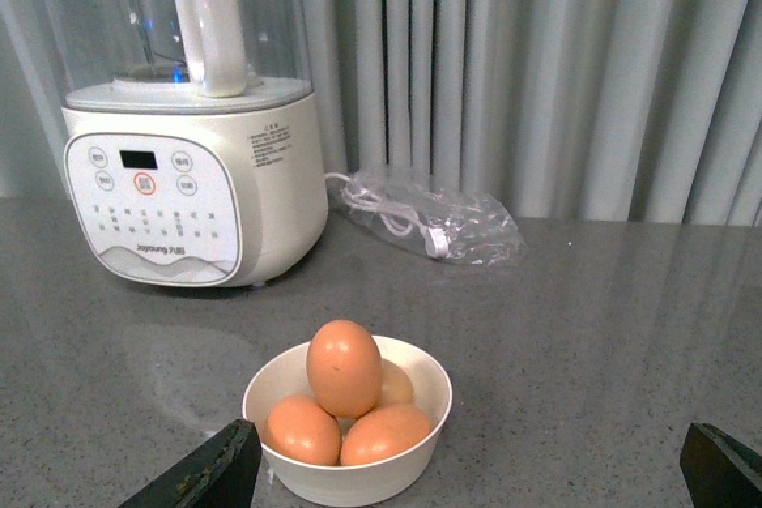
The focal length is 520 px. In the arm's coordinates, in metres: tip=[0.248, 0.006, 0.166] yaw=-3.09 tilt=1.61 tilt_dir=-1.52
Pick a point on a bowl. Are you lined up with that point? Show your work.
Bowl: pixel (335, 486)
Going straight down, the gripper lands: below the image
Error right in the image ≈ -0.056 m
Error up in the image ≈ 0.119 m
Image right, in the arm's axes = (cos(yaw), sin(yaw)) = (cos(-3.09), sin(-3.09)) = (-0.999, -0.052)
Image up, in the arm's axes = (-sin(yaw), cos(yaw)) = (0.052, -0.999)
Move = error right · image right + error up · image up = -0.056 · (-0.999, -0.052) + 0.119 · (0.052, -0.999) = (0.062, -0.116) m
Target = tip + move = (0.248, 0.006) + (0.062, -0.116) = (0.310, -0.110) m
Distance to move = √(0.062² + (-0.116)²) = 0.132 m
Lined up (within 0.02 m)? 0.132 ≥ 0.02, so no
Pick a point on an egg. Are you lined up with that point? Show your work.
Egg: pixel (344, 366)
Going straight down, the gripper lands: below the image
Error right in the image ≈ -0.052 m
Error up in the image ≈ 0.158 m
Image right, in the arm's axes = (cos(yaw), sin(yaw)) = (cos(-3.09), sin(-3.09)) = (-0.999, -0.052)
Image up, in the arm's axes = (-sin(yaw), cos(yaw)) = (0.052, -0.999)
Move = error right · image right + error up · image up = -0.052 · (-0.999, -0.052) + 0.158 · (0.052, -0.999) = (0.060, -0.155) m
Target = tip + move = (0.248, 0.006) + (0.060, -0.155) = (0.308, -0.149) m
Distance to move = √(0.060² + (-0.155)²) = 0.166 m
Lined up (within 0.02 m)? 0.166 ≥ 0.02, so no
